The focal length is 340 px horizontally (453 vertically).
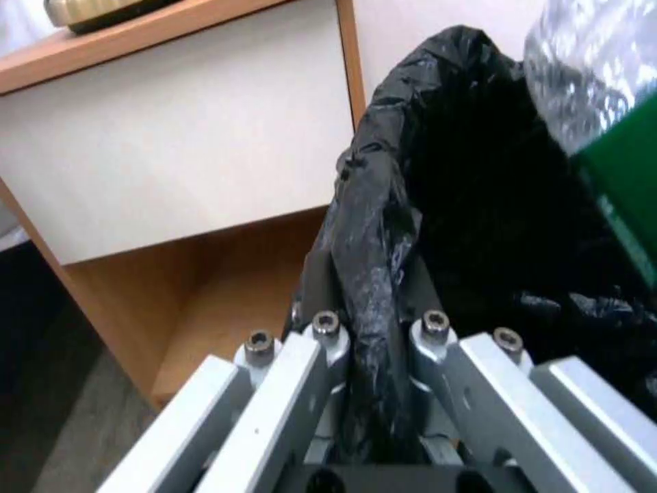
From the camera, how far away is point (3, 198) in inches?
13.94

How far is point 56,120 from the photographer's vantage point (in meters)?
0.306

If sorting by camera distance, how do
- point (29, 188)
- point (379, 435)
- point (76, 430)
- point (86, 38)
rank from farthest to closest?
point (76, 430), point (29, 188), point (86, 38), point (379, 435)

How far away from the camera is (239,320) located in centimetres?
58.2

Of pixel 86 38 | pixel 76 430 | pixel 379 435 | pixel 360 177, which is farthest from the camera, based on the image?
pixel 76 430

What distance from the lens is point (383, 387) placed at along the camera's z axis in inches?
3.48

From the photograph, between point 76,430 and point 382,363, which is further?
point 76,430

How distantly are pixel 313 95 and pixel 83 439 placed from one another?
62.1 cm

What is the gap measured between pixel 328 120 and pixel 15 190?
1.105 ft

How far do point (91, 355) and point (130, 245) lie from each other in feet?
1.502

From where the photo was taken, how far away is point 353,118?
302 mm

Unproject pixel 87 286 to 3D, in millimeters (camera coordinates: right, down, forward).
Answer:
(-312, 42, 429)

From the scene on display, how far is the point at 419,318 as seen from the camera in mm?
97

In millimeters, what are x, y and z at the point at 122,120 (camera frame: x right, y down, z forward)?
(-189, -86, 304)

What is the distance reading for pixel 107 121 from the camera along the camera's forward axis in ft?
1.003

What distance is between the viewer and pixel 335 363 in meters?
0.091

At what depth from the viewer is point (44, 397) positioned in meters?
0.654

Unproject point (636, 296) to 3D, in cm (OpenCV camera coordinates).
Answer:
(18.4, 2.4, 19.3)

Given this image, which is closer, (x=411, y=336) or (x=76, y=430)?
(x=411, y=336)

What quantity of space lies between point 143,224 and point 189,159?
0.307 ft

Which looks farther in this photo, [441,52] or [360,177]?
[441,52]

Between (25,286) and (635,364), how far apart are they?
652 millimetres

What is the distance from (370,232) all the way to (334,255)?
0.013 metres
